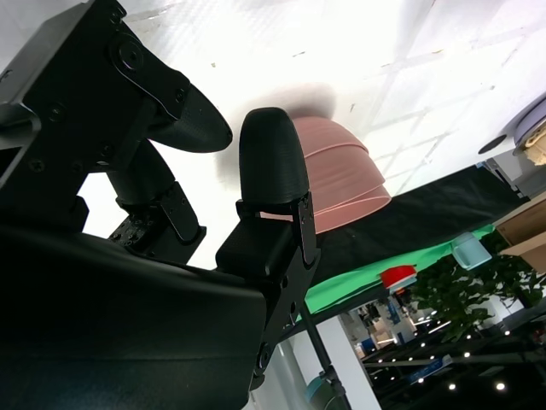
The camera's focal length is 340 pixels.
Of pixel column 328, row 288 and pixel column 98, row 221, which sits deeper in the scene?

I'd go with pixel column 328, row 288.

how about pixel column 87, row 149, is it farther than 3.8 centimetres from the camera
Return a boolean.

true

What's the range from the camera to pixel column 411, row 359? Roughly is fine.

487 centimetres.

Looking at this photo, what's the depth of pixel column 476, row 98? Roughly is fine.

Close to 46 centimetres.

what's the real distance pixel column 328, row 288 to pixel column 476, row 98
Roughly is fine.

Approximately 57 centimetres.

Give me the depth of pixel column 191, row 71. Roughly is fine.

The depth is 23 centimetres.

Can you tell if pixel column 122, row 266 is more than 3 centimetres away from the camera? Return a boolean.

true

